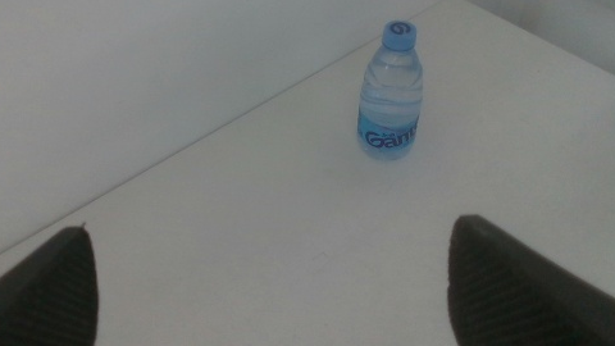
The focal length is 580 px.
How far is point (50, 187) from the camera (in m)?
0.623
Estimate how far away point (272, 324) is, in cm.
56.0
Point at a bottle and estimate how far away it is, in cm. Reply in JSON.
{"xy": [393, 76], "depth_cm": 57.7}
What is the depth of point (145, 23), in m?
0.574
